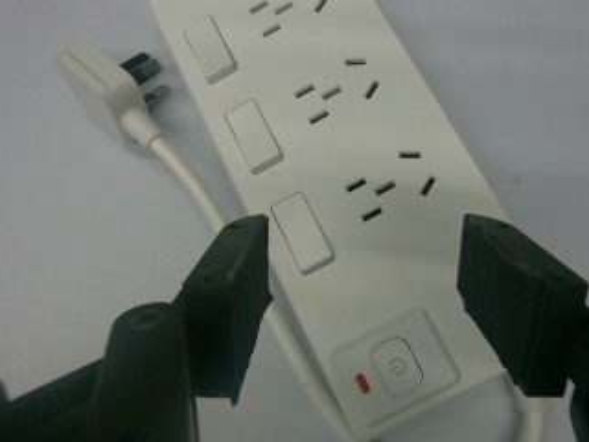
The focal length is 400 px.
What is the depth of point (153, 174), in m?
0.190
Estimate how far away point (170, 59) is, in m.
0.198
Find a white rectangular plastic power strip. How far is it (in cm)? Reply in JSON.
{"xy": [350, 162], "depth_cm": 15.3}
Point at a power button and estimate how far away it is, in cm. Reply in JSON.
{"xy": [398, 367], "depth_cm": 13.8}
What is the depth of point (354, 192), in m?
0.151
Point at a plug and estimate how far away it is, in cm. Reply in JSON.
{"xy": [103, 81], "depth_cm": 15.9}
